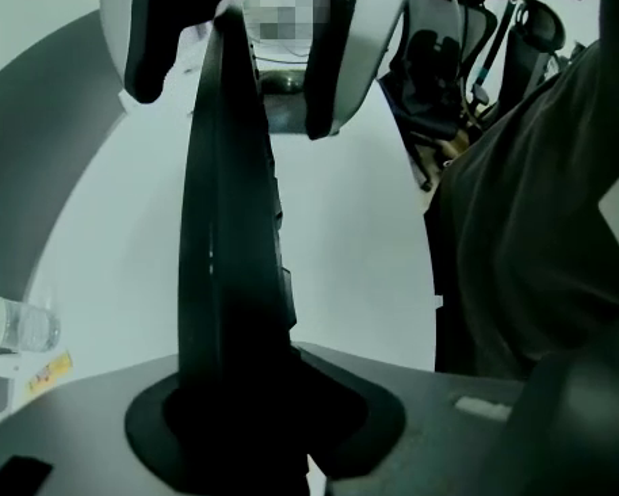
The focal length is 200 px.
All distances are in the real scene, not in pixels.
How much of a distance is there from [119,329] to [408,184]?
1.378 feet

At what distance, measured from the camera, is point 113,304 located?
0.176m

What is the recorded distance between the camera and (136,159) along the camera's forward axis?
0.256 meters

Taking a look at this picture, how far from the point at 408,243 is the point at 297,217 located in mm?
138

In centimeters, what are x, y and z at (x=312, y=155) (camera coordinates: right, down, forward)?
(0.7, -13.4, 28.3)

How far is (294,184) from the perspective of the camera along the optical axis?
0.261 metres

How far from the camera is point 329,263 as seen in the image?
0.747 ft

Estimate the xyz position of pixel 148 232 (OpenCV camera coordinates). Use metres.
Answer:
(-0.209, -0.019, 0.215)

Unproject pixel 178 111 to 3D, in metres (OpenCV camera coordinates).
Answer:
(-0.255, -0.282, 0.309)

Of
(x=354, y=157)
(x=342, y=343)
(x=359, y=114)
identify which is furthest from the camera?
(x=359, y=114)

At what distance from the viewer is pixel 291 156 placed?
27.9 centimetres

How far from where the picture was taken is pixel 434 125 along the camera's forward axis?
89.5cm

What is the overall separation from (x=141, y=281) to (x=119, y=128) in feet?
1.263

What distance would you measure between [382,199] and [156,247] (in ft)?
0.976

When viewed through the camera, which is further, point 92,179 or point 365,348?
point 92,179

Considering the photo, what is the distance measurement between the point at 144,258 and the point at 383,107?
1.565ft

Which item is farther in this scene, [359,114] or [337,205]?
[359,114]

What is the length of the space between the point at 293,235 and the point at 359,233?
78mm

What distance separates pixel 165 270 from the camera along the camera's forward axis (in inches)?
7.95

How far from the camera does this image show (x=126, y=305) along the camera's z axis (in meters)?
0.179

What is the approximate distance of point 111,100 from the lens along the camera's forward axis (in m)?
0.248

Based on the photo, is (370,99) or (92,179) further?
(370,99)

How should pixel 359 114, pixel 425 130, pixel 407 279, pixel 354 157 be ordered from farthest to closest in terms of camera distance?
pixel 425 130, pixel 359 114, pixel 354 157, pixel 407 279
